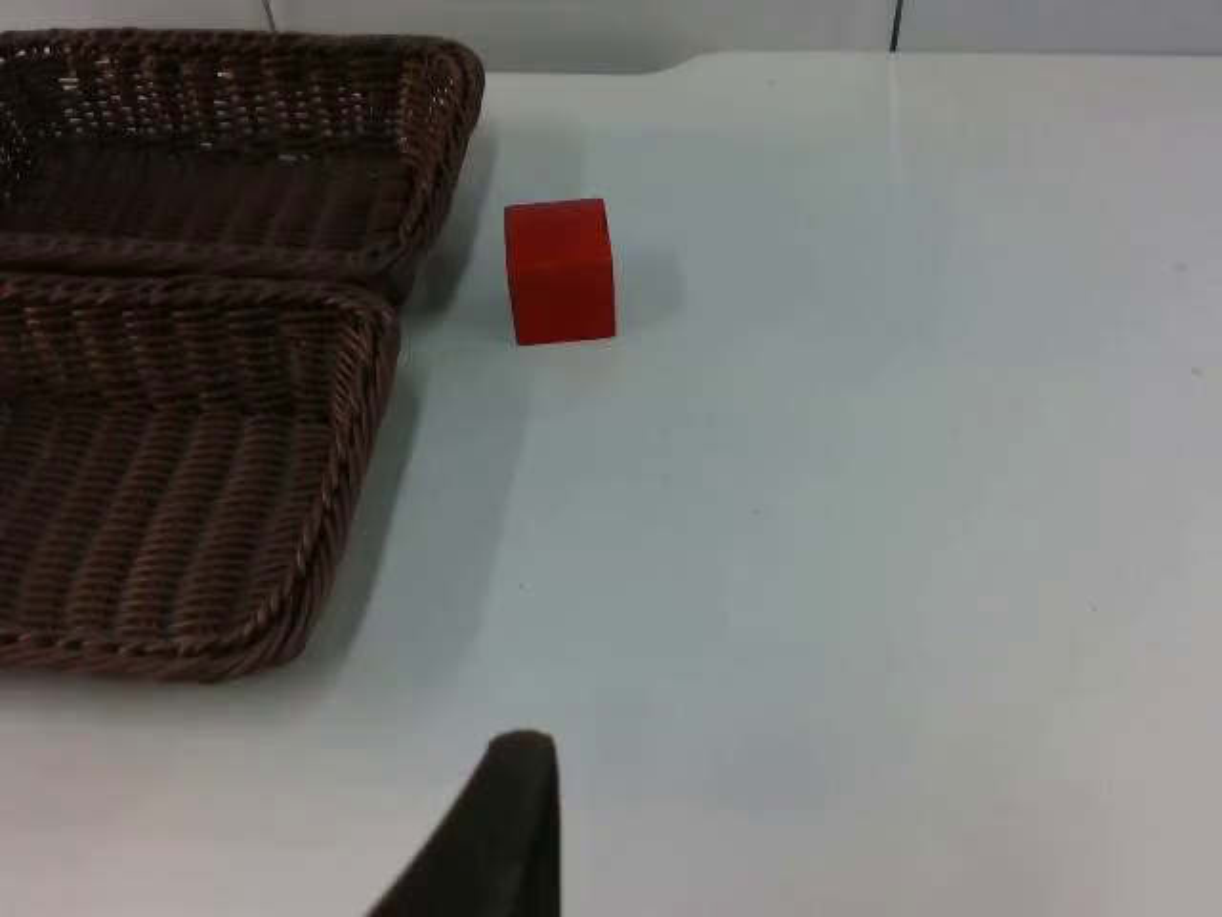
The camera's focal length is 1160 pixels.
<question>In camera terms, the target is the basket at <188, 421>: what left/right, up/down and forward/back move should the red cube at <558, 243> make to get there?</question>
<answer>169 mm to the left; 84 mm down; 12 mm back</answer>
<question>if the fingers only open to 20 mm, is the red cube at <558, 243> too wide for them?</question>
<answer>Yes</answer>
